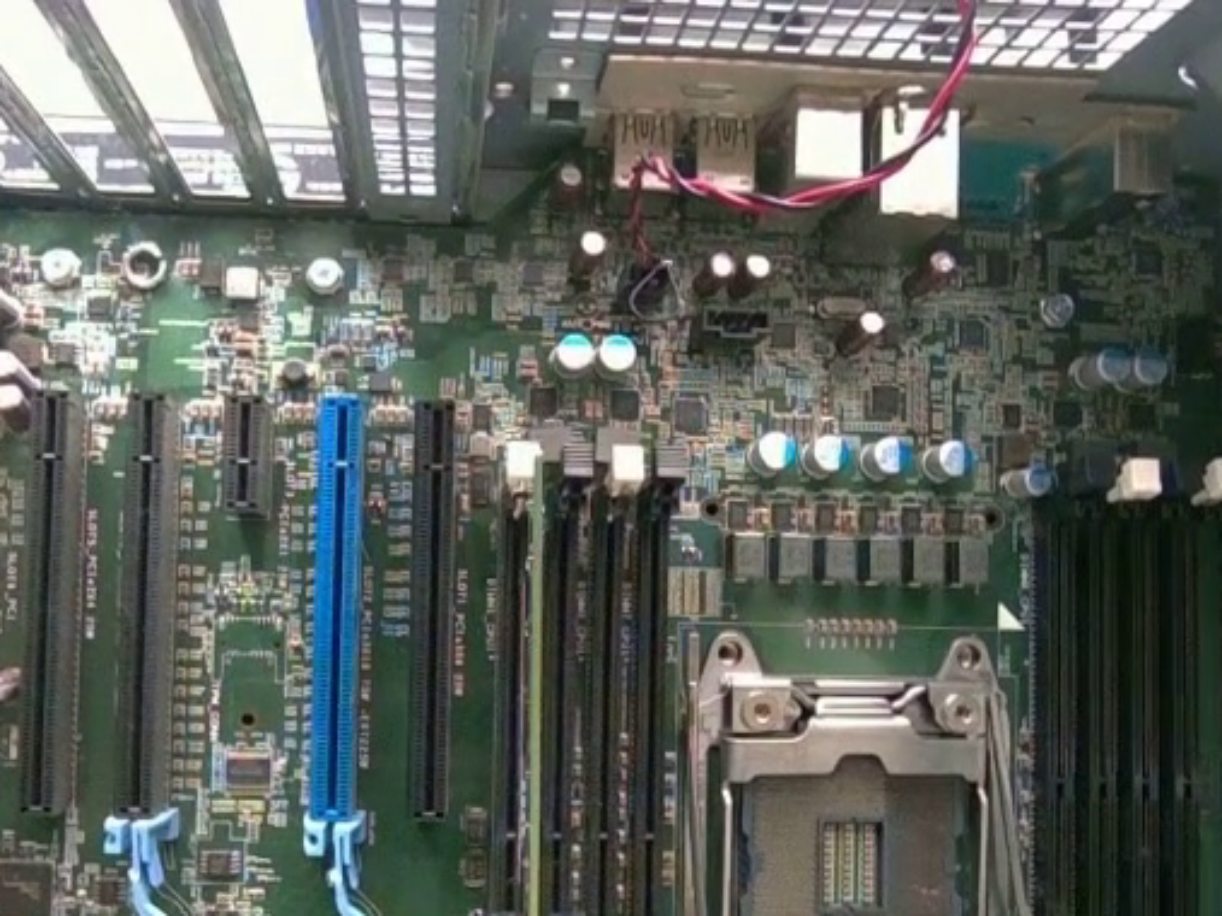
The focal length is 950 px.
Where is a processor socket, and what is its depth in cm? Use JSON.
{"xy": [849, 842], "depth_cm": 21.3}
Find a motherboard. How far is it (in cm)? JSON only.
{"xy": [873, 365], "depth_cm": 22.0}
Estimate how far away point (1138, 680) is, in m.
0.22
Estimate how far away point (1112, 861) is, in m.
0.22
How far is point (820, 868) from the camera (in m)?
0.21
